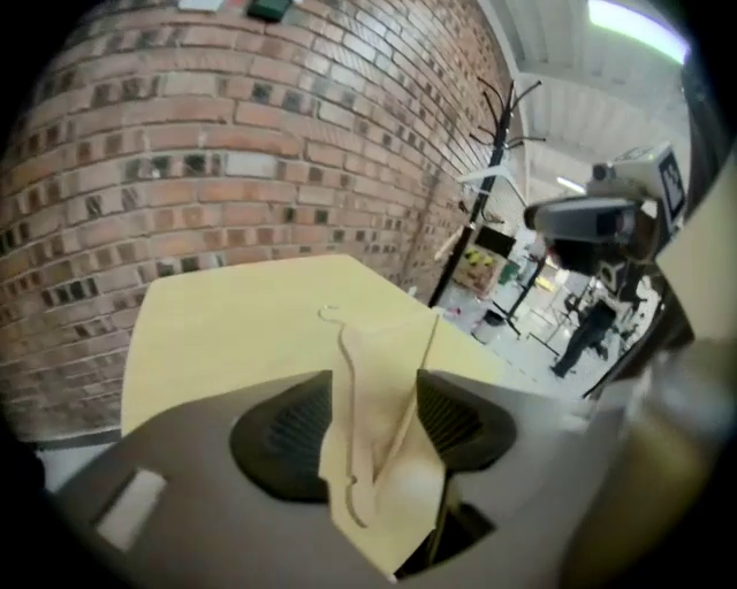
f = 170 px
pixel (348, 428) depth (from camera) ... 17.1 centimetres
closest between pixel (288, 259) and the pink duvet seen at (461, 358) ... not found
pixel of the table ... (218, 321)
